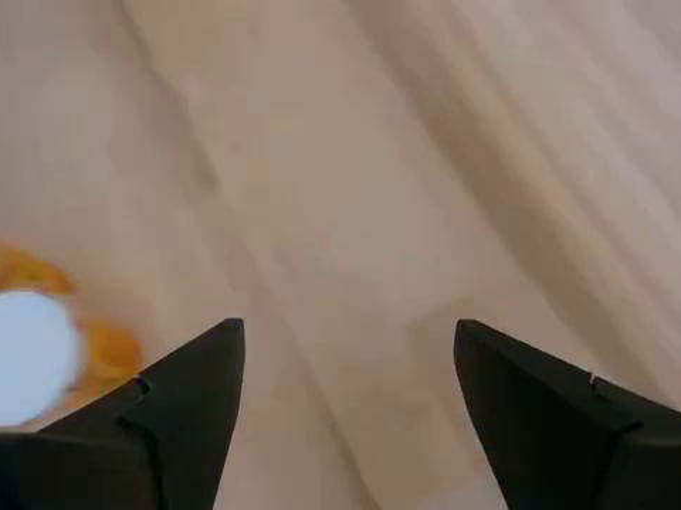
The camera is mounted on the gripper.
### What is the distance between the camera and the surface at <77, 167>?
235 mm.

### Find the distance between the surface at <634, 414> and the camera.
65 mm.

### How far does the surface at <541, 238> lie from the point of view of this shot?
236 mm.

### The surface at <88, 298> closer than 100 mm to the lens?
No.

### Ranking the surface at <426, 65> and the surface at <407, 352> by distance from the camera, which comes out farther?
The surface at <426, 65>.

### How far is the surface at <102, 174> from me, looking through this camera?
234 mm.

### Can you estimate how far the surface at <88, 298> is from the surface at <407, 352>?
157 mm.

